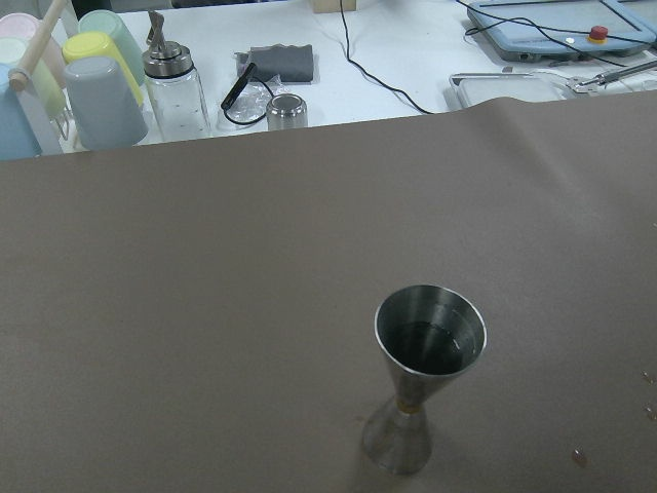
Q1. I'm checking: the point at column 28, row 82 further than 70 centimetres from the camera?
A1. no

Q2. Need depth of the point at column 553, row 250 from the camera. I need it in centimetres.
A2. About 39.4 centimetres.

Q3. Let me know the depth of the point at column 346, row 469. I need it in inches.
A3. The point at column 346, row 469 sits about 10.8 inches away.

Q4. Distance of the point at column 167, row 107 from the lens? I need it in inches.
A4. I'd say 20.7 inches.

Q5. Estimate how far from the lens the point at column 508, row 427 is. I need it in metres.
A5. I'd estimate 0.291 metres.

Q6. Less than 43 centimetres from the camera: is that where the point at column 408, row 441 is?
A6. yes

